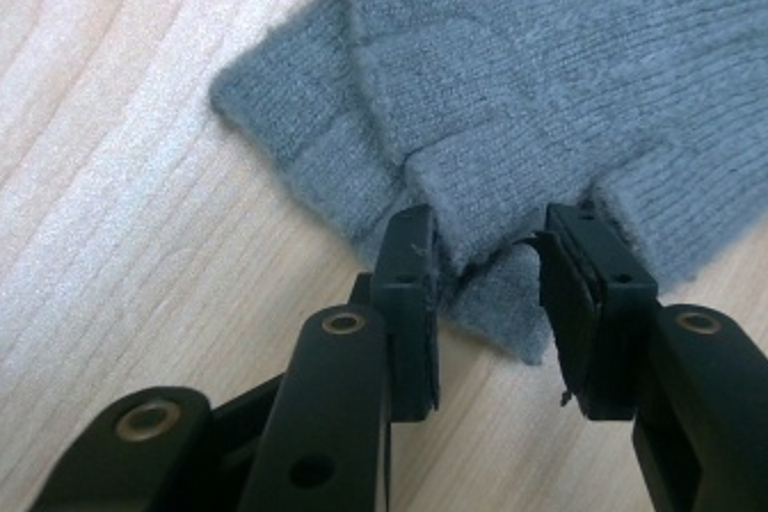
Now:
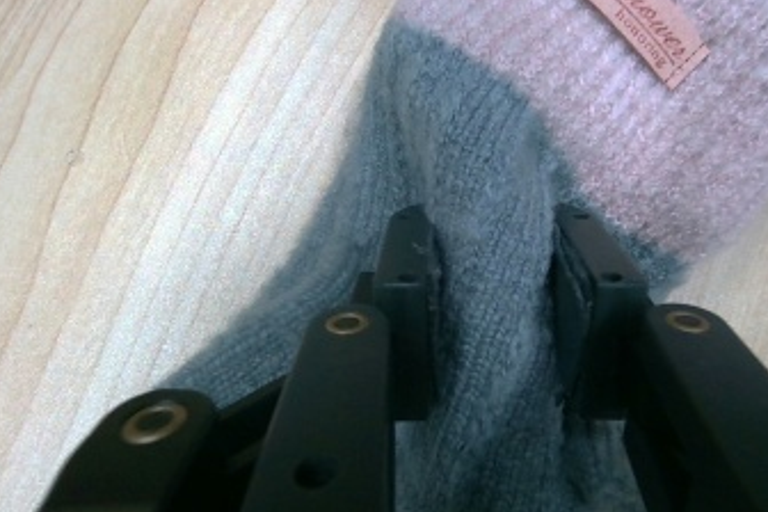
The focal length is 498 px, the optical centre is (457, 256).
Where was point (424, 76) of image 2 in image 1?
out of view
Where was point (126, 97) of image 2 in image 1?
out of view
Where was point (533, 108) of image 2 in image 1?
out of view
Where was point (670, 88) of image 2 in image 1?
out of view
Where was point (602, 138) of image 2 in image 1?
out of view
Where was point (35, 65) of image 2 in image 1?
out of view
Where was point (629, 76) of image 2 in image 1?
out of view
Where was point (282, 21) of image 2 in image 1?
out of view
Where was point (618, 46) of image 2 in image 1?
out of view
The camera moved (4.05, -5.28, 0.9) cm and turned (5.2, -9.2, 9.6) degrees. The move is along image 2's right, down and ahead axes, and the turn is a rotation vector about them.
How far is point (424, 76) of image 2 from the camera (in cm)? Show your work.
Same point in image 1: out of view, so can't triangulate
Estimated depth ≈ 10.1 cm
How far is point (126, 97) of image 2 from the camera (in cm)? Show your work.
Same point in image 1: out of view, so can't triangulate
Estimated depth ≈ 12.3 cm
